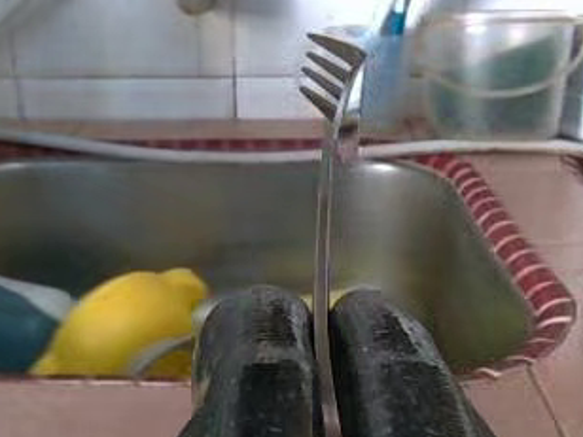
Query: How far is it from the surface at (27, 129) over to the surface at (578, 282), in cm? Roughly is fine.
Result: 47 cm
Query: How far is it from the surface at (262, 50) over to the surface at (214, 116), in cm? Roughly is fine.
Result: 7 cm
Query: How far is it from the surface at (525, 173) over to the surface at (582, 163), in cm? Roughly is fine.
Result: 7 cm
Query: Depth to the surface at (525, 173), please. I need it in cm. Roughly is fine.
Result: 54 cm
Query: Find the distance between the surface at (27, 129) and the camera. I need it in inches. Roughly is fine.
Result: 26 in
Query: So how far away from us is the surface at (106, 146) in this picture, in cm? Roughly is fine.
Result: 60 cm
